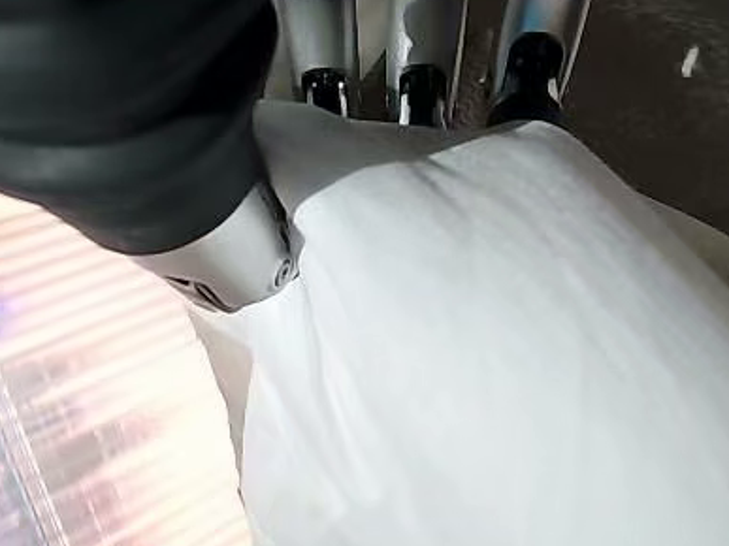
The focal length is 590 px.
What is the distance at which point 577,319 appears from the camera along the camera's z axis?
9.3 centimetres

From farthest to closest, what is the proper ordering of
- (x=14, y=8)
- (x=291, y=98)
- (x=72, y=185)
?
(x=291, y=98)
(x=72, y=185)
(x=14, y=8)

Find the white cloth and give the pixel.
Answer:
(554, 396)

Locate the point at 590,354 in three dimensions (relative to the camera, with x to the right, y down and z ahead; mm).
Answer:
(34, 12, 92)

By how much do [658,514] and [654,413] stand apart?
14 mm

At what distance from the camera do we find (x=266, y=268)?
0.307ft

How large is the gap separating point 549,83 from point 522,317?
0.07 metres

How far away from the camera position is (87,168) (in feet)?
0.24

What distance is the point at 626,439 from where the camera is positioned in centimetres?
8.9

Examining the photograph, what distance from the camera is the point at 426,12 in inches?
5.37

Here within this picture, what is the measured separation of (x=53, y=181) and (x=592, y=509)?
0.09m

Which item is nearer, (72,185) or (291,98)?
(72,185)

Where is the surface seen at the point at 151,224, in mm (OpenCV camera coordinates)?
(-31, -7, 84)

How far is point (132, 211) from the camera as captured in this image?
8.2cm

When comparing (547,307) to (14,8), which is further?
(547,307)

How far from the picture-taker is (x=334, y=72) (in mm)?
151

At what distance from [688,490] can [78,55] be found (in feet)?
0.31

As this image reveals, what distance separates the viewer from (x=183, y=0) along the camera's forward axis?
0.06 m
